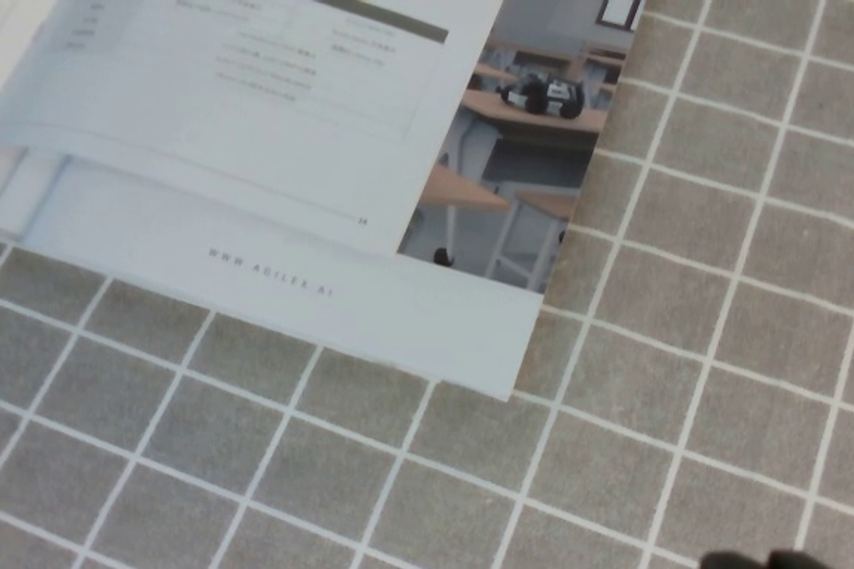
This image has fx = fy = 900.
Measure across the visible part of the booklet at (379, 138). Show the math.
True span ≈ 25.8 cm
Edges: (43, 30), (574, 202)
Span in pixels = sqrt((574 - 43)^2 + (202 - 30)^2) = 558 px
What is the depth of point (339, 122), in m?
0.385
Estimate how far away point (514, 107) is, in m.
0.388
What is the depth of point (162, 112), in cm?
38.9
